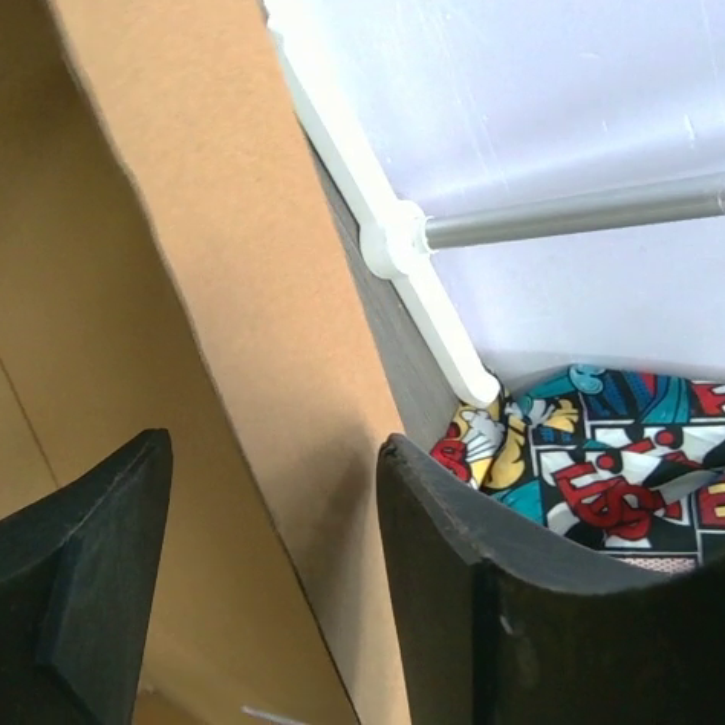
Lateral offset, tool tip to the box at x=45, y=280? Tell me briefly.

Looks like 7.8 centimetres left.

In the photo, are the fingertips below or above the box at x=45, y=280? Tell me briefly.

The fingertips appear below the box at x=45, y=280 in the photo.

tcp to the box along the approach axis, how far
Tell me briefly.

Close to 8.6 centimetres.

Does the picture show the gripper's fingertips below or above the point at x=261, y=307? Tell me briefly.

In the picture, the gripper's fingertips are below the point at x=261, y=307.

